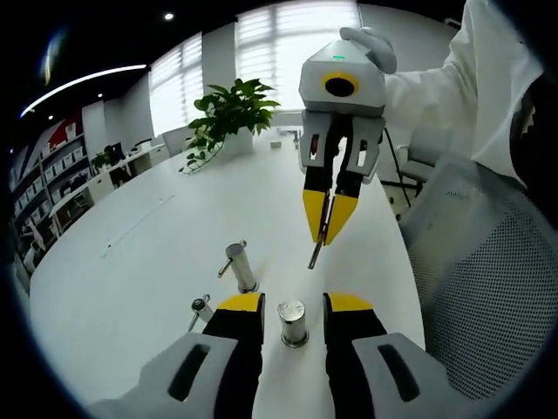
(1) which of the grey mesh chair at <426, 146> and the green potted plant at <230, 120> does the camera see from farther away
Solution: The grey mesh chair is further away.
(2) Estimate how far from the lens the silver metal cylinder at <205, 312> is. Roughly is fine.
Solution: 12 centimetres or so.
